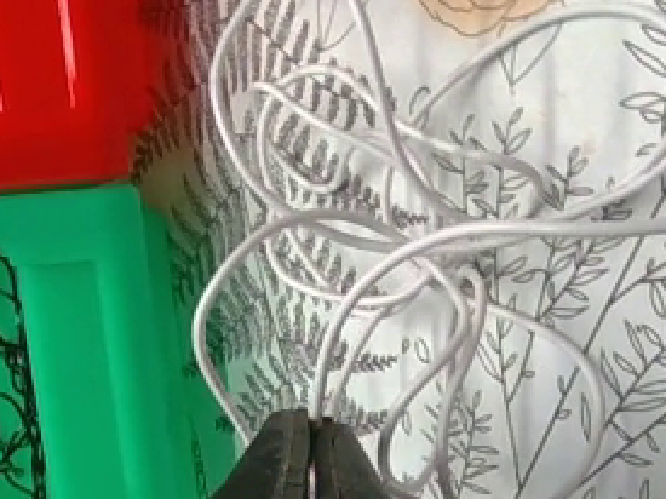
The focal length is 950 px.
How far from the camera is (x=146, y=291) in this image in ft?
0.681

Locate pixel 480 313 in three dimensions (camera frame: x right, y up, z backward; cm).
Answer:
(2.4, -1.1, -15.6)

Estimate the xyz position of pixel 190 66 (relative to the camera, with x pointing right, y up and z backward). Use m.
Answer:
(-0.033, 0.042, -0.226)

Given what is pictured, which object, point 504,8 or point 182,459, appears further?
point 182,459

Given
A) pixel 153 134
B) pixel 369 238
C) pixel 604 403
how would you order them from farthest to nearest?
1. pixel 153 134
2. pixel 369 238
3. pixel 604 403

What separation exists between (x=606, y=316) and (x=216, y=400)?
11.0cm

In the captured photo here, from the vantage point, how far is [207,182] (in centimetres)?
22.9

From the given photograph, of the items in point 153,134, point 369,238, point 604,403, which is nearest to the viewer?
point 604,403

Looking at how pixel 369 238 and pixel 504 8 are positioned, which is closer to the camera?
pixel 504 8

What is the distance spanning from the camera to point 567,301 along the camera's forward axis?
0.162 metres

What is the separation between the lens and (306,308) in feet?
0.690

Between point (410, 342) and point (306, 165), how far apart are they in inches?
1.73

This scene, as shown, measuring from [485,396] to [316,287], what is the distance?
0.151ft

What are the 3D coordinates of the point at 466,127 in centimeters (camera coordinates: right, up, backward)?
(2.4, 2.1, -17.2)

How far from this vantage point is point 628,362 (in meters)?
0.156

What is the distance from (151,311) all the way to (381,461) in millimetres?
63

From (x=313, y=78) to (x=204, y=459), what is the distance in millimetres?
104

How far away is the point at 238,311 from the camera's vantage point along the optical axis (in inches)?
8.97

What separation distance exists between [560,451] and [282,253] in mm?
77

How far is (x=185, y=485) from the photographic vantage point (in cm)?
22.3

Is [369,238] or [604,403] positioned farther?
[369,238]

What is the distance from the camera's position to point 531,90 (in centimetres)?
16.1

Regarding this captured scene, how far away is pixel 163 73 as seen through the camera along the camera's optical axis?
0.229 meters
